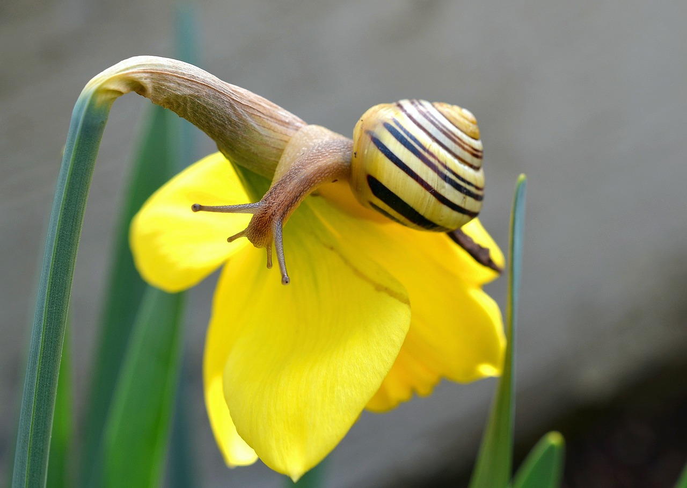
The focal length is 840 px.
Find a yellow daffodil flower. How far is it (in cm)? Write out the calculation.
Location: (318, 321)
Opposite edges: (139, 268), (502, 359)
Apparent size = √((502 - 139)² + (359 - 268)²) = 374 px
Actual size ≈ 5.5 cm
Depth = focal length × actual size / apparent size = 840 × 5.5 / 374 = 12.4 cm
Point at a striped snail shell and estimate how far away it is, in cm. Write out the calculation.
Location: (419, 164)
Opposite edges: (357, 123), (481, 206)
Apparent size = √((481 - 357)² + (206 - 123)²) = 149 px
Actual size ≈ 1.9 cm
Depth = focal length × actual size / apparent size = 840 × 1.9 / 149 = 10.7 cm
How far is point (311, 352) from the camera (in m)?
0.11
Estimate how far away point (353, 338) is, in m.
0.11
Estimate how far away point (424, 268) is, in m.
0.13
